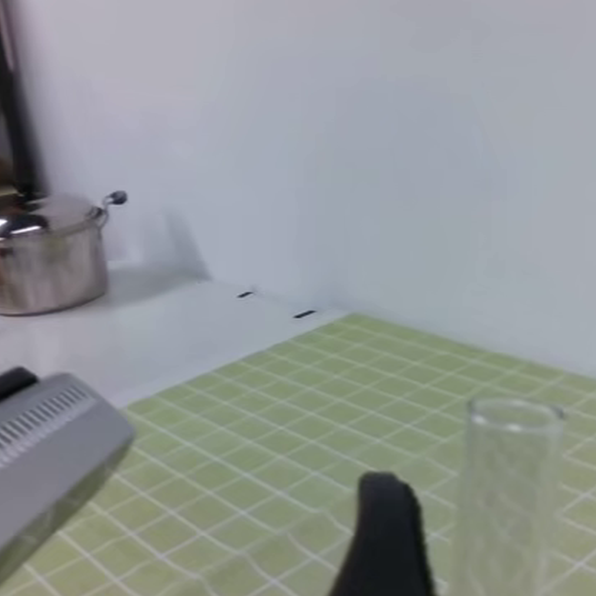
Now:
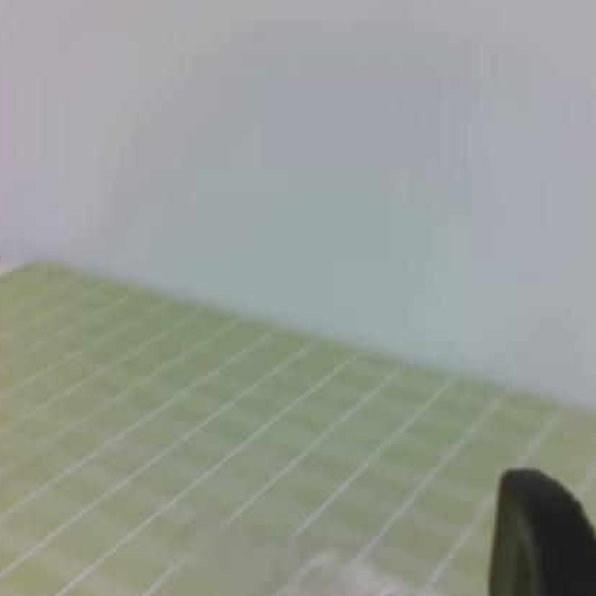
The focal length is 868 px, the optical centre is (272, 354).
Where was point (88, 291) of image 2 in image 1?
[408, 341]
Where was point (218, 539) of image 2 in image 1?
[573, 576]
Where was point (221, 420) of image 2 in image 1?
[559, 466]
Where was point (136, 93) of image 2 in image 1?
[476, 157]
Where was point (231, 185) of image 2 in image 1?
[567, 242]
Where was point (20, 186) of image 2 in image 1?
[349, 244]
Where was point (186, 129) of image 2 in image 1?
[525, 189]
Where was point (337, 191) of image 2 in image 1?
out of view
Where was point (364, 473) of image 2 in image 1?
out of view
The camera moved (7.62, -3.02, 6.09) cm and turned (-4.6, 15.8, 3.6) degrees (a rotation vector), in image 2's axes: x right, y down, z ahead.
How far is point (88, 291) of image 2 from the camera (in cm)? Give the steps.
Same point in image 1: (408, 341)
Lens distortion: small
Without the rotation = (408, 341) rotated by (4.6, -15.8, -3.6) degrees = (164, 270)
Shift in x = 164 − 88 = 76 px
Pixels from centre = 164 − 272 = -108 px
Depth = (focal length × move right − pixels from centre × move ahead) ÷ shift = (868 × 7.62 − (-108) × 6.09) ÷ 76 = (6614.16 − (-657.72)) ÷ 76 = 7271.88 ÷ 76 = 95.7 cm
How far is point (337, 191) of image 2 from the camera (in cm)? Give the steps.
Same point in image 1: out of view, so can't triangulate
Depth by eye ≈ 76.7 cm
